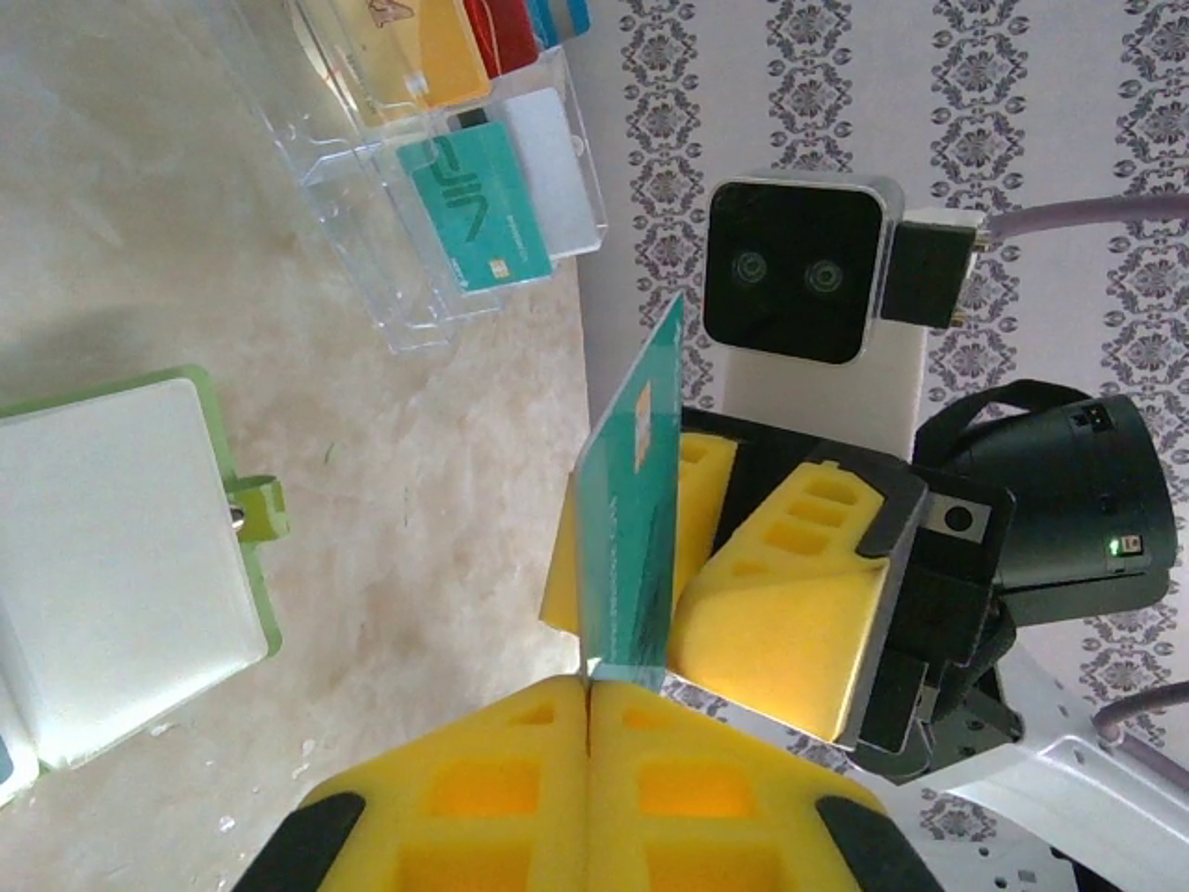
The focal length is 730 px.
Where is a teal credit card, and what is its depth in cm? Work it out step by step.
Pixel: (465, 171)
Edges: (449, 133), (499, 285)
Span in pixels = √((499 - 449)² + (285 - 133)²) = 160 px
Physical span ≈ 8.2 cm
Depth = focal length × physical span / span in pixels = 730 × 8.2 / 160 = 37.4 cm
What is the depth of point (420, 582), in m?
0.405
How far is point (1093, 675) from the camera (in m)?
0.627
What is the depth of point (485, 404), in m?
0.484
